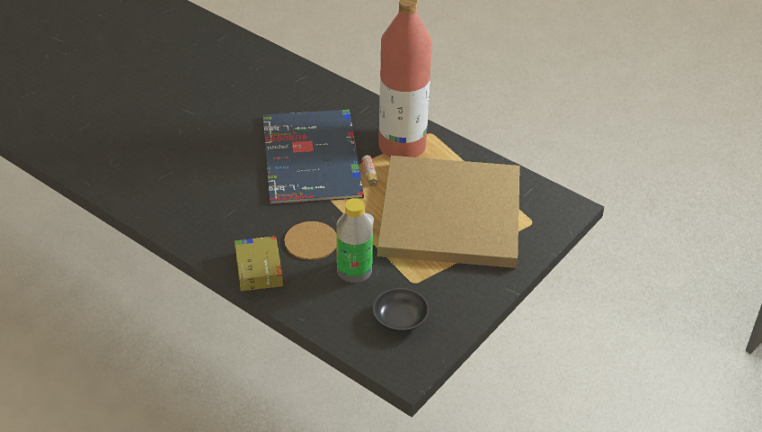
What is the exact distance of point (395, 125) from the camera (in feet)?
6.961

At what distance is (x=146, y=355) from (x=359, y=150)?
75.7 centimetres

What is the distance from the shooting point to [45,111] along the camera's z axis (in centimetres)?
225.9

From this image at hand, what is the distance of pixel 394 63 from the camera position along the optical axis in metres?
2.033

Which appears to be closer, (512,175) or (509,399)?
(512,175)

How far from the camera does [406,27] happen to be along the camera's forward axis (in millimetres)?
2002

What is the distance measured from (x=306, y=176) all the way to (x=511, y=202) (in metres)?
0.366

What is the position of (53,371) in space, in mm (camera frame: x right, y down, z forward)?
(-706, 334, 2566)

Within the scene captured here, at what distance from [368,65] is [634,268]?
1016mm

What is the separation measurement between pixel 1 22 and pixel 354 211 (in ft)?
3.407

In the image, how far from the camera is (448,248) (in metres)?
1.976

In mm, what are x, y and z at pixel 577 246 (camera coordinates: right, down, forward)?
(474, 73, 2874)

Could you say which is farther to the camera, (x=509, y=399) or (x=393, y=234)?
(x=509, y=399)

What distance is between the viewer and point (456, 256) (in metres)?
1.974

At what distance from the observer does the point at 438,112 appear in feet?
10.634

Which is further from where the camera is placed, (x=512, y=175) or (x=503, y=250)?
(x=512, y=175)

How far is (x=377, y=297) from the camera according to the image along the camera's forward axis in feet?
6.224

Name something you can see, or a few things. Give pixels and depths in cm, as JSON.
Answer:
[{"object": "bowl", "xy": [401, 309], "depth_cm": 190.4}]
